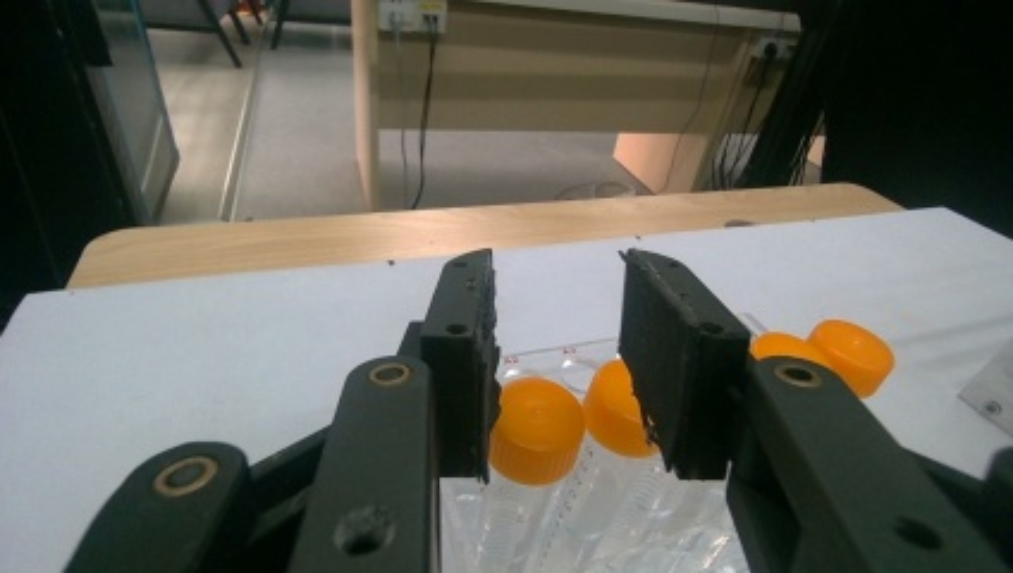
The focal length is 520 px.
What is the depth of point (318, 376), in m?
0.266
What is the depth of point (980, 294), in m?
0.417
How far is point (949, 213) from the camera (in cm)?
54.6
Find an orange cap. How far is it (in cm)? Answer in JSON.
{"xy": [536, 435], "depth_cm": 10.0}
